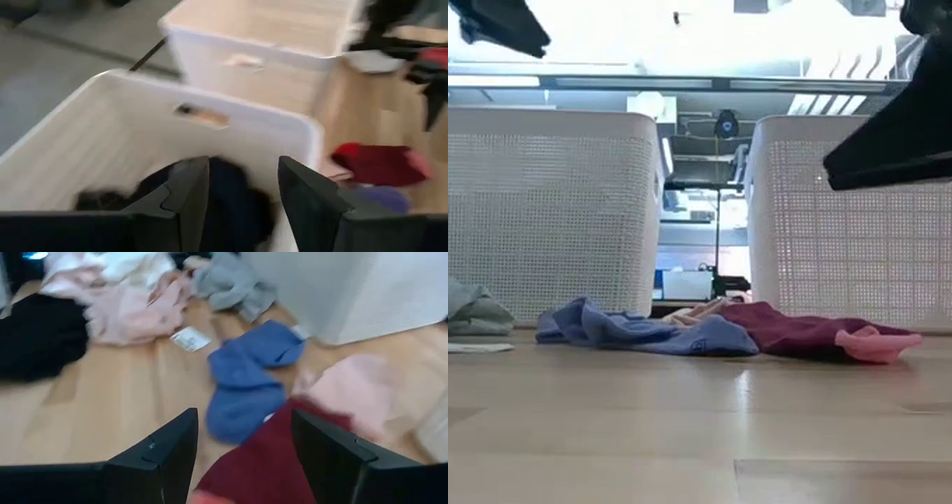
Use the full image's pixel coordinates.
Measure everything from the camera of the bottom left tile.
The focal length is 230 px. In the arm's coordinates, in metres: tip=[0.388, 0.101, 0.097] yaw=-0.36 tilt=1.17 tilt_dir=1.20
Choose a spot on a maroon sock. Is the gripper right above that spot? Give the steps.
Maroon sock: at (276, 455)
Spot straight below the gripper: (239, 493)
Gap right in the image ≈ 0.034 m
Gap up in the image ≈ 0.030 m
Image right, in the arm's axes = (cos(yaw), sin(yaw)) = (cos(-0.36), sin(-0.36)) = (0.936, -0.352)
Image up, in the arm's axes = (-sin(yaw), cos(yaw)) = (0.352, 0.936)
Move = gap right × image right + gap up × image up = 0.034 × (0.936, -0.352) + 0.030 × (0.352, 0.936) = (0.042, 0.016) m
Target = tip + move = (0.388, 0.101) + (0.042, 0.016) = (0.430, 0.117) m
Length of the move = √(0.042² + 0.016²) = 0.045 m
Lined up (within 0.02 m)? 0.045 ≥ 0.02, so no
